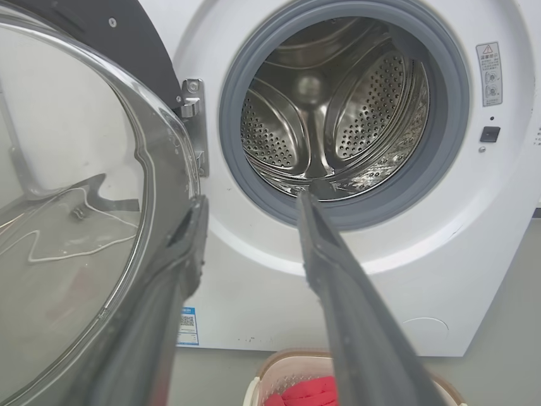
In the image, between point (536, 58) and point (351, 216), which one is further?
point (351, 216)

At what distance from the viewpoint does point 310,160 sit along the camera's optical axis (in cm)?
85.3

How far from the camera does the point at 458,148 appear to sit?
44.1cm

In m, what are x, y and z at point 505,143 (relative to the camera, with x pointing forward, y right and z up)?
(0.432, 0.326, 0.082)

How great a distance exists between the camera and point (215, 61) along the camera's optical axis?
0.40 meters

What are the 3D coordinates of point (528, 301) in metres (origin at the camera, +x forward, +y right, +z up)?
(0.807, 0.655, -0.252)

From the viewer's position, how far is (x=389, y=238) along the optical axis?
0.51m

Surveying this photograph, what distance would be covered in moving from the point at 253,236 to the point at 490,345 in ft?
1.96

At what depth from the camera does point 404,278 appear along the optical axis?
532 millimetres

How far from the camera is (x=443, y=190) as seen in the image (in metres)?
0.48

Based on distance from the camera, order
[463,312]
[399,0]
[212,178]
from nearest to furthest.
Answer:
[399,0]
[212,178]
[463,312]

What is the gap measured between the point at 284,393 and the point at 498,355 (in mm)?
499

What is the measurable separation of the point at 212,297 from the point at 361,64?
61.7 centimetres

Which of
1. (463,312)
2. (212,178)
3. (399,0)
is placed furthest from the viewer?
(463,312)

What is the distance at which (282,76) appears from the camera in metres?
0.74

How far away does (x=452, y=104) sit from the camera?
0.41 m

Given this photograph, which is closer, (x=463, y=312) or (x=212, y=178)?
(x=212, y=178)

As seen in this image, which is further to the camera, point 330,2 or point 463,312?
point 463,312

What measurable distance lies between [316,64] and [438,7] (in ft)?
1.30

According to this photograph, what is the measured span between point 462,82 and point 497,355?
0.60 metres

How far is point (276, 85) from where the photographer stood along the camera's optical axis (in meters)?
0.75

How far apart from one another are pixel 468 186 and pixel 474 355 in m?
0.42

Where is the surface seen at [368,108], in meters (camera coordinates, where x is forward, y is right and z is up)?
(0.782, 0.246, 0.240)
